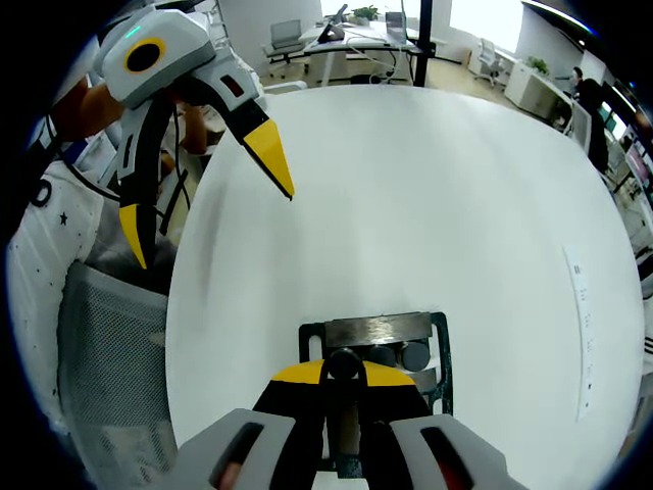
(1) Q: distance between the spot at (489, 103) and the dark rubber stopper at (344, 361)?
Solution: roughly 0.682 meters
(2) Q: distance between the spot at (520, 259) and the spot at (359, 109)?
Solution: roughly 0.365 meters
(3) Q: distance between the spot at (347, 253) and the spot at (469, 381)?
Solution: roughly 0.186 meters
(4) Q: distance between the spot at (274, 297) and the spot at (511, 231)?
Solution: roughly 0.303 meters
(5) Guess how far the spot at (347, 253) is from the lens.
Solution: roughly 0.223 meters
